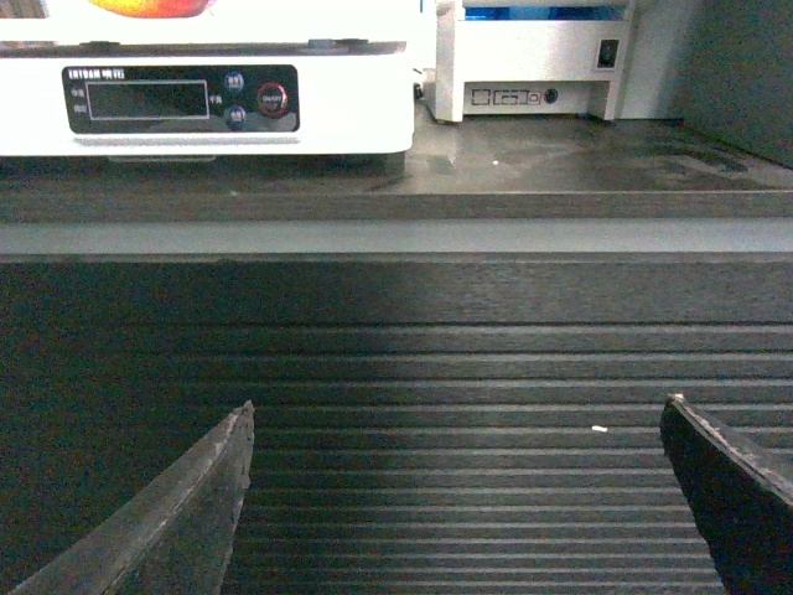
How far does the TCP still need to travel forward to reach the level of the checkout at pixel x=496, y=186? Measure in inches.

The along-axis distance from the fingertips to the checkout at pixel x=496, y=186 works out to 8.7 inches.

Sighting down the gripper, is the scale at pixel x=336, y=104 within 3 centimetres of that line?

no

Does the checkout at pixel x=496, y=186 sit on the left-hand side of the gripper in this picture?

no

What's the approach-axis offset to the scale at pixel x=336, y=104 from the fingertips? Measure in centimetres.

The axial distance from the jaws to the scale at pixel x=336, y=104 is 22.6 centimetres.

